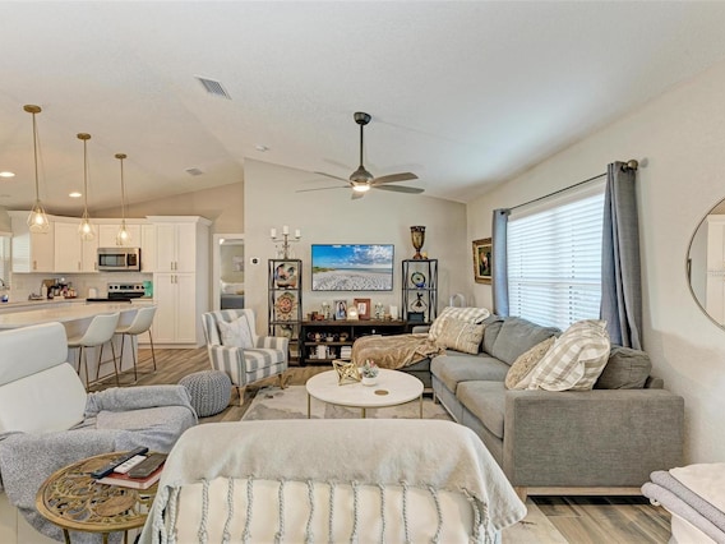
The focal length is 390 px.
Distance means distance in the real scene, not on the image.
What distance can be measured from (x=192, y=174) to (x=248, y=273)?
1.95 meters

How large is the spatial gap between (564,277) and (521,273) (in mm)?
893

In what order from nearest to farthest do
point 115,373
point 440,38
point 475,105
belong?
point 440,38
point 475,105
point 115,373

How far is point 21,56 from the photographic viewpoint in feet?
8.94

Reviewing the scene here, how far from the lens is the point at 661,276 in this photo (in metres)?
2.52

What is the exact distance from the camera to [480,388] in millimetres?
2887

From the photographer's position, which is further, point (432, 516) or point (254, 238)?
point (254, 238)

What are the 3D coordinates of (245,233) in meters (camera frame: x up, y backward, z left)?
(0.60, -5.86, 1.80)

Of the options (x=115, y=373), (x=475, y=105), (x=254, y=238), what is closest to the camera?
(x=475, y=105)

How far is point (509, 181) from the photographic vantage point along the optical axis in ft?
15.2

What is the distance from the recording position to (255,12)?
2.21m

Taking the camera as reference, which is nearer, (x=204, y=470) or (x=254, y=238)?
(x=204, y=470)

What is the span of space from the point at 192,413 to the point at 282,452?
1.81 meters

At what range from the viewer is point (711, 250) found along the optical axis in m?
2.20

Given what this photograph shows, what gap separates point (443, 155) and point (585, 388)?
2.60 m

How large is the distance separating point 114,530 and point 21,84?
3669 millimetres

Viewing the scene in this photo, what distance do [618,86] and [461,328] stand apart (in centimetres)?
264

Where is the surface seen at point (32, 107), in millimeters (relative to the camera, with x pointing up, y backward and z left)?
(1505, -3403, 3031)

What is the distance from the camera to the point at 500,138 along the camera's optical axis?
3.40 m

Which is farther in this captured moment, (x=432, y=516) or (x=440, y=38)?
(x=440, y=38)

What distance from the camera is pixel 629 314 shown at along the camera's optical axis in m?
2.62

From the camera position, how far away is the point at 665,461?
2224mm

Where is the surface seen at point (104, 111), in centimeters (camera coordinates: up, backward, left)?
(162, -378, 261)
